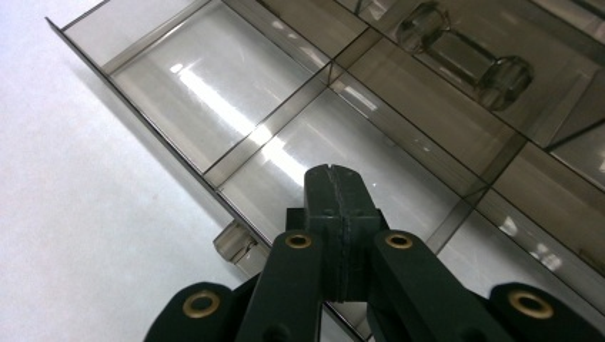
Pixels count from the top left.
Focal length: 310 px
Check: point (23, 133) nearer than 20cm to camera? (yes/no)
yes
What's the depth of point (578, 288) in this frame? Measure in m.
0.113m
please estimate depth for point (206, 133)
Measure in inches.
5.0in
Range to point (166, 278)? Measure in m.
0.109m
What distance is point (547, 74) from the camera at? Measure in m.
0.075m
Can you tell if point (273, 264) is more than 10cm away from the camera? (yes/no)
no
